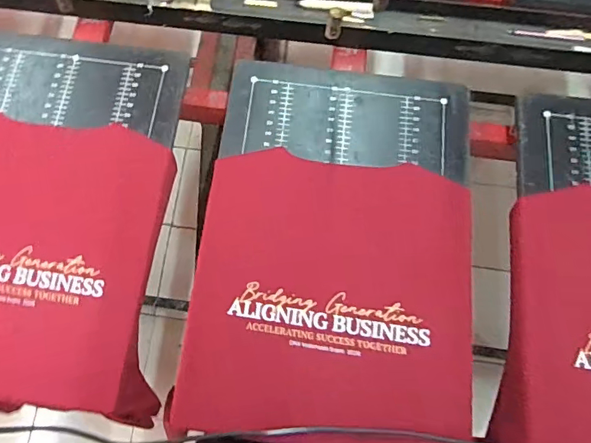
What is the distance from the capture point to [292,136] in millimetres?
795

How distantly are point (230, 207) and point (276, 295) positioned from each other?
6.04 inches

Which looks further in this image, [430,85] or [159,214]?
[430,85]

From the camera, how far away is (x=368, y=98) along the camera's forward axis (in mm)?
832

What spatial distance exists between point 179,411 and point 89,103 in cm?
52.7

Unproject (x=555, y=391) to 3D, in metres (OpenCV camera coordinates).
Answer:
(0.356, 0.238, 0.712)

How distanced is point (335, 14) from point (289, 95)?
0.513ft

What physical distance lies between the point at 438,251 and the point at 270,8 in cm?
52.7

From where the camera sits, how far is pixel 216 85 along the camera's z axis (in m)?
0.953

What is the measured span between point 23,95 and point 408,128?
66.4cm

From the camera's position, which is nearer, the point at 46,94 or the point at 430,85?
the point at 46,94

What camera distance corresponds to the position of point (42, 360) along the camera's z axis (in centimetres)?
66.7

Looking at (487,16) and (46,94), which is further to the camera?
(487,16)

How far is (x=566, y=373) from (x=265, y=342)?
1.385 ft

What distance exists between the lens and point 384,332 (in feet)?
2.312

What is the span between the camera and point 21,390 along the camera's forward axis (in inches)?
26.53

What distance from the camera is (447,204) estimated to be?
0.760 m

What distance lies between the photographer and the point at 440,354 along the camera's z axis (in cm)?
70.3

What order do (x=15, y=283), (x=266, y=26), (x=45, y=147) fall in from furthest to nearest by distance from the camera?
(x=266, y=26)
(x=45, y=147)
(x=15, y=283)

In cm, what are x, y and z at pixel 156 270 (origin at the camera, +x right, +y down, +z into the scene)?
(-48.5, 16.9, 157.5)

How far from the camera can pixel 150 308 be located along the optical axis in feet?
4.941

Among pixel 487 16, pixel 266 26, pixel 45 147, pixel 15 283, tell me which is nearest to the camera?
pixel 15 283

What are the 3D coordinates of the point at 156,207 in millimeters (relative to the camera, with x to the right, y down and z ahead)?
(-226, -22, 735)
